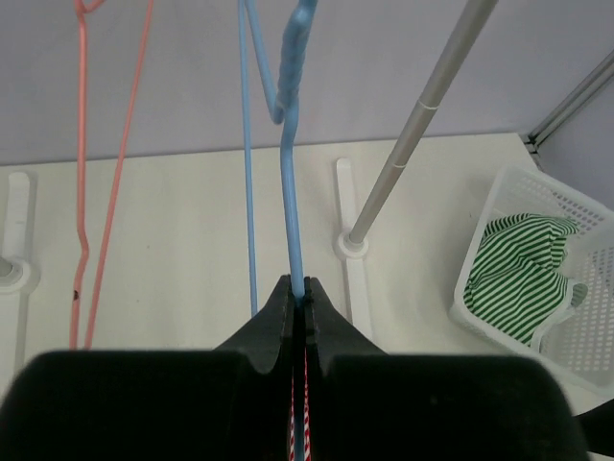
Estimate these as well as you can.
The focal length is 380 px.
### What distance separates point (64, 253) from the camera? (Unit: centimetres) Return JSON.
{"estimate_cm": 58.3}

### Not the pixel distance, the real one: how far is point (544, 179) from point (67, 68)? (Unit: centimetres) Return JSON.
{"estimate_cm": 80.1}

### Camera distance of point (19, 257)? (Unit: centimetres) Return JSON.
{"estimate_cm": 54.7}

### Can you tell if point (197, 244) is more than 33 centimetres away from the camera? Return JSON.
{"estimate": true}

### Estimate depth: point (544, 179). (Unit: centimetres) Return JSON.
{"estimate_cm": 69.1}

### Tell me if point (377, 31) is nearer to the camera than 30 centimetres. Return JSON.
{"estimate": false}

